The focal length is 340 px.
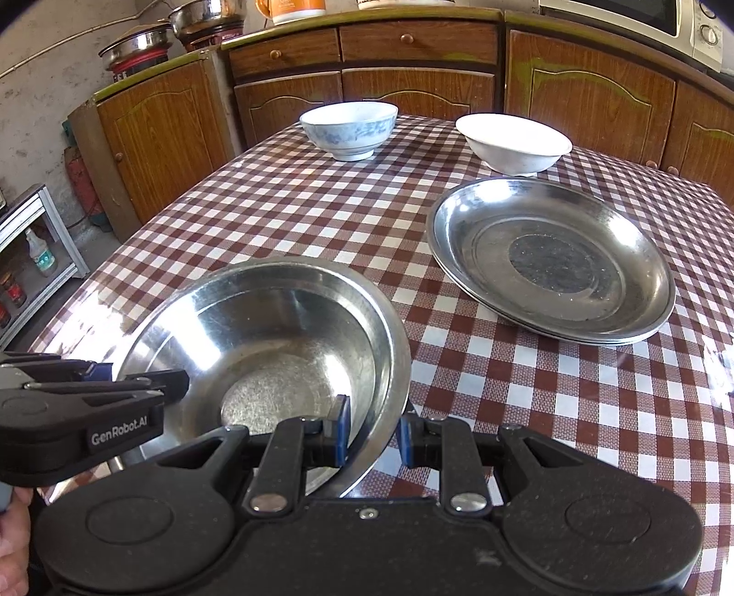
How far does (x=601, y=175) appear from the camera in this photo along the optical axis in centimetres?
38.5

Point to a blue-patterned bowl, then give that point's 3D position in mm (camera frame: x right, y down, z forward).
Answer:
(349, 129), at (-23, -227, 360)

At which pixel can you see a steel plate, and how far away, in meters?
[551, 257], 0.258 meters

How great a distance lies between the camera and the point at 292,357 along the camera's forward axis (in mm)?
191

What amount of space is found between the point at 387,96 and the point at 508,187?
22.31 inches

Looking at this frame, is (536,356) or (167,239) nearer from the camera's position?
(536,356)

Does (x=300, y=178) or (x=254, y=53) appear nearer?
(x=300, y=178)

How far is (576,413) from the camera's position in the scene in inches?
6.68

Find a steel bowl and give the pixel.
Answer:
(275, 339)

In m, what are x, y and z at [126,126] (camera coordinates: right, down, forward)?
(-0.754, -0.606, 0.735)

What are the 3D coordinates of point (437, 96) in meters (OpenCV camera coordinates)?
(0.157, -0.510, 0.643)

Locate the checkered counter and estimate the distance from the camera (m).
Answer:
(298, 206), 0.352 m

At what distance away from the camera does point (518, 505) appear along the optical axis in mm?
51

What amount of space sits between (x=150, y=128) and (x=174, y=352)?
1033 millimetres

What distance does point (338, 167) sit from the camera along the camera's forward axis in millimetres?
413

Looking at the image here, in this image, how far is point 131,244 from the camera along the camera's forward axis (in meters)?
0.324

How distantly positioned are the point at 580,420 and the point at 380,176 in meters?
0.336

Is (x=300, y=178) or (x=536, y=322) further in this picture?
(x=300, y=178)

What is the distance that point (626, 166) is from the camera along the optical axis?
422 mm

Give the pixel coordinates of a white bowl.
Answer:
(514, 142)

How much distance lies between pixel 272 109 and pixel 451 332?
92.1 centimetres

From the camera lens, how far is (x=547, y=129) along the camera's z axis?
0.375 m
